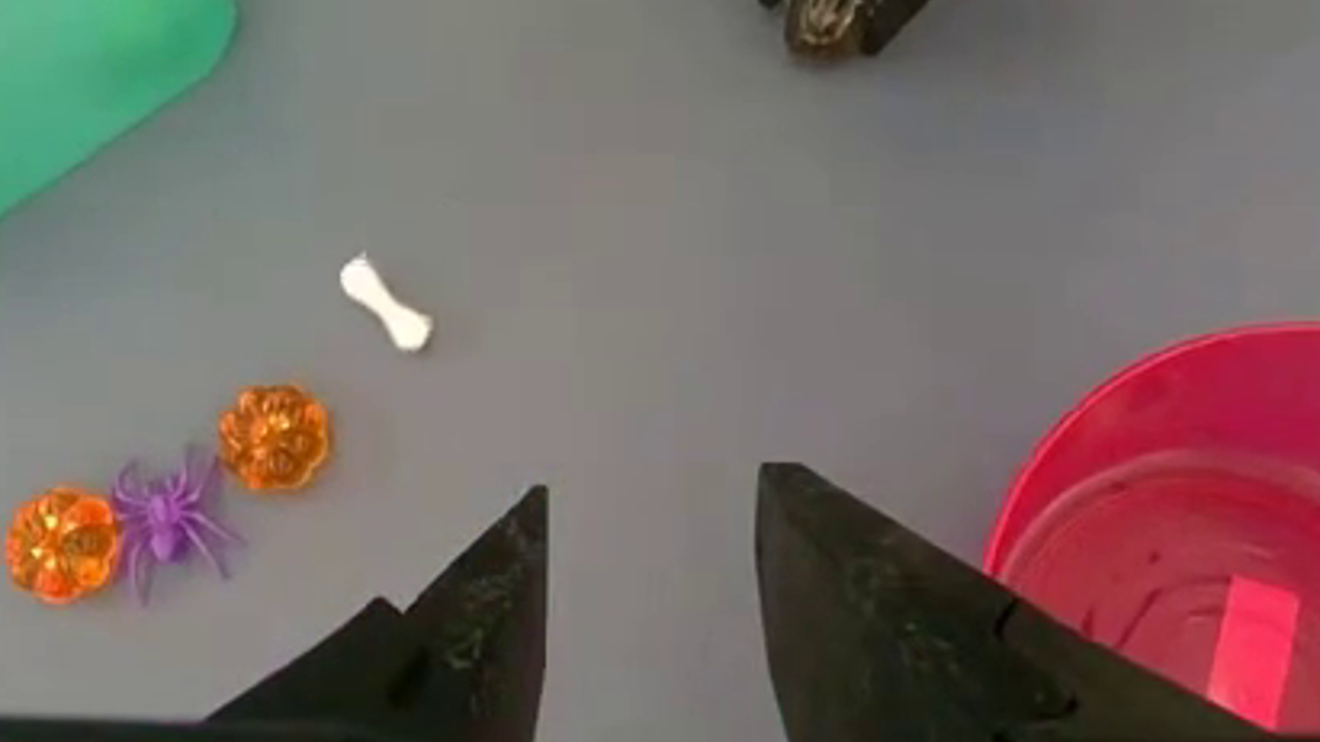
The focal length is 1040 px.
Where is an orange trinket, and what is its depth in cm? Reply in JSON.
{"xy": [59, 547], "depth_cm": 21.9}
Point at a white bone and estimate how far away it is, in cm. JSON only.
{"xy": [409, 326], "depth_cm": 23.3}
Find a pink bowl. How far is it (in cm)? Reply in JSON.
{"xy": [1273, 518], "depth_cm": 20.1}
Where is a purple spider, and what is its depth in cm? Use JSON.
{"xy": [168, 499], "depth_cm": 22.4}
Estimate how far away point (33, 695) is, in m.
0.217
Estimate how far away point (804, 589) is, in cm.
8.7
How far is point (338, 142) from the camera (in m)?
0.252
